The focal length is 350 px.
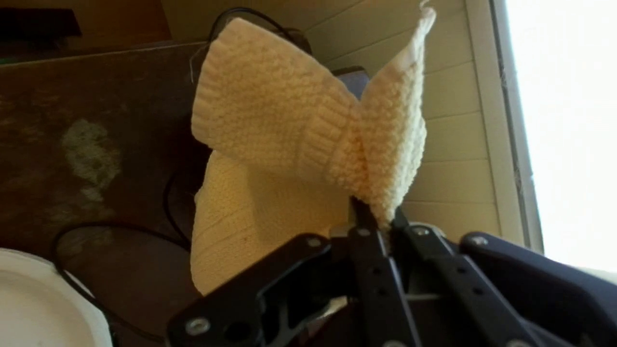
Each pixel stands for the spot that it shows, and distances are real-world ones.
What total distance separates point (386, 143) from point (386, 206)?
0.084 ft

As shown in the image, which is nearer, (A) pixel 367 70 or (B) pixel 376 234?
(B) pixel 376 234

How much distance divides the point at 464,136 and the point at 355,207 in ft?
1.711

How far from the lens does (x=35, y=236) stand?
0.362 metres

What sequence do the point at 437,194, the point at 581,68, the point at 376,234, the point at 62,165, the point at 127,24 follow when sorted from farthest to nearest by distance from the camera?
the point at 127,24 → the point at 437,194 → the point at 581,68 → the point at 62,165 → the point at 376,234

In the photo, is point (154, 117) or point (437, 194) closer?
point (154, 117)

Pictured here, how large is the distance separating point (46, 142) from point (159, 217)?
5.62 inches

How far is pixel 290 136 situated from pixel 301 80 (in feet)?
0.079

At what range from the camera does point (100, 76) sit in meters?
0.399

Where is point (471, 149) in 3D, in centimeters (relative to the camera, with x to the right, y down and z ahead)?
(27.4, -4.4, 60.4)

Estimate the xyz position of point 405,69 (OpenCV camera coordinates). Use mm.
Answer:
(33, -37, 122)

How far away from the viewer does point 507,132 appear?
1.824 feet

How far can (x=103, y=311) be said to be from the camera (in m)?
0.383

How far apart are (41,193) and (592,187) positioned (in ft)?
2.317

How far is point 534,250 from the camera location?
58.9 centimetres

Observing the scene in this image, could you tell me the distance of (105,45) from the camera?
45.39 inches

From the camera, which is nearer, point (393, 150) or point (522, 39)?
point (393, 150)

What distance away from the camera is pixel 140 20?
1.225m

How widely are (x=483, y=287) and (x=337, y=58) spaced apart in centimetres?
71.1

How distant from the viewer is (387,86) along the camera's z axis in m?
0.126

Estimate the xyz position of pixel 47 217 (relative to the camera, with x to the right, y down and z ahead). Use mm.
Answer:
(-273, 44, 368)

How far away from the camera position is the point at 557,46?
1.620ft

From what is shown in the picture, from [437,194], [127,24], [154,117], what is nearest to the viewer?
[154,117]
